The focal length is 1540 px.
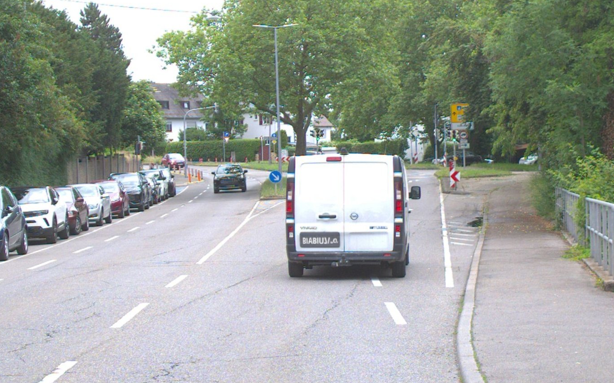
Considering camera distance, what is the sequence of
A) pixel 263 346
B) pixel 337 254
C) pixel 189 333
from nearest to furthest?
pixel 263 346, pixel 189 333, pixel 337 254

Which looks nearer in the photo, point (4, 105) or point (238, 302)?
point (238, 302)

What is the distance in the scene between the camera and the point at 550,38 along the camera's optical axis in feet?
118

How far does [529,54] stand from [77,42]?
34529 mm

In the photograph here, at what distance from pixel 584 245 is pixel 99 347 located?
19.7 metres

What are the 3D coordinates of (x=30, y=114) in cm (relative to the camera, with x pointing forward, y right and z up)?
(4509, -808, 222)

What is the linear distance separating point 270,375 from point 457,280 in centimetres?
1208

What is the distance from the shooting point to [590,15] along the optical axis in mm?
39138

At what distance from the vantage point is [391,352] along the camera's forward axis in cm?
1359

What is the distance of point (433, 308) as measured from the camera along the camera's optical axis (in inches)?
723

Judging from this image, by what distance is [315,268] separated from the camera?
931 inches

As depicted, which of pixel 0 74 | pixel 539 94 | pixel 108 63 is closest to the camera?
pixel 539 94

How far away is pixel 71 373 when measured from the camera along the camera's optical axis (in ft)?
38.2

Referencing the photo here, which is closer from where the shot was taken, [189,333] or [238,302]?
[189,333]

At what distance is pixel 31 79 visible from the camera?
4495cm

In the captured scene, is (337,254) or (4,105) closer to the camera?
(337,254)

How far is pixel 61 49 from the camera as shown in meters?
54.7

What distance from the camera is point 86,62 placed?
221 feet

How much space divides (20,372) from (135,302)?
6.69 metres

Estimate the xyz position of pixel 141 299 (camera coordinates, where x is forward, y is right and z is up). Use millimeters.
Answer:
(18995, -2036, -1322)

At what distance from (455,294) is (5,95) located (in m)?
24.8

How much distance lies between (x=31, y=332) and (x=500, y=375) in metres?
5.30

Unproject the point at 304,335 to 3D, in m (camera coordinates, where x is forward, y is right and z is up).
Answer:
(14.98, -0.02, -1.39)
